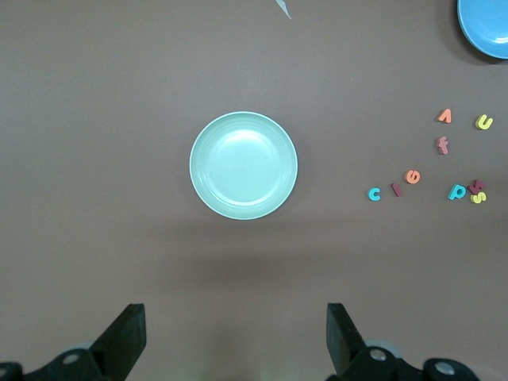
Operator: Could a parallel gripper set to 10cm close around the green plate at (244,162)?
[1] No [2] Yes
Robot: 1
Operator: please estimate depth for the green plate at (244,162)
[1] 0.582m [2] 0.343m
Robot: 1
